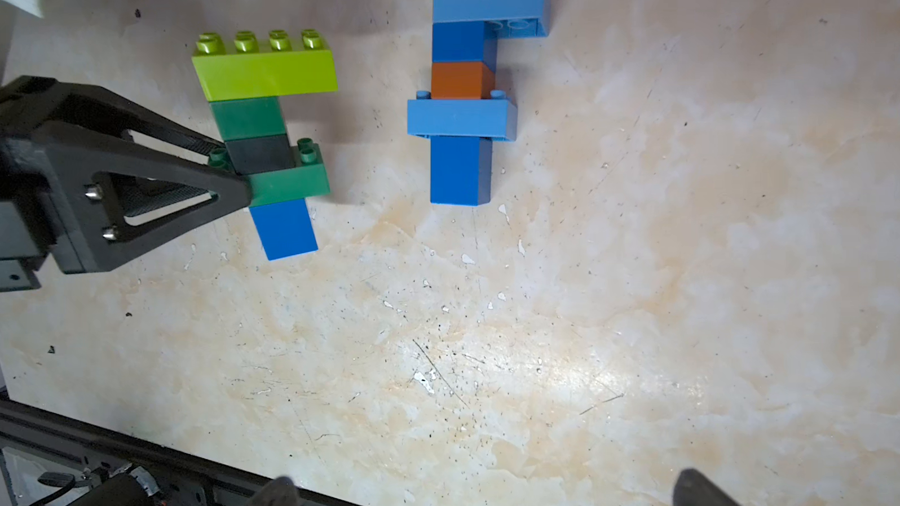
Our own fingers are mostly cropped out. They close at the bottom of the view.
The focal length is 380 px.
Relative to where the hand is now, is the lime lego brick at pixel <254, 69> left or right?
To grasp the lime lego brick at pixel <254, 69>, the jaws have to slide left.
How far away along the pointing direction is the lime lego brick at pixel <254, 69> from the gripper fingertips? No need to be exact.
In the pointing direction, the distance still to close between the jaws and the lime lego brick at pixel <254, 69> is 16 cm.
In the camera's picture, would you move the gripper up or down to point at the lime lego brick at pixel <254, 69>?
In my own camera frame, to point at the lime lego brick at pixel <254, 69> I have to go up.
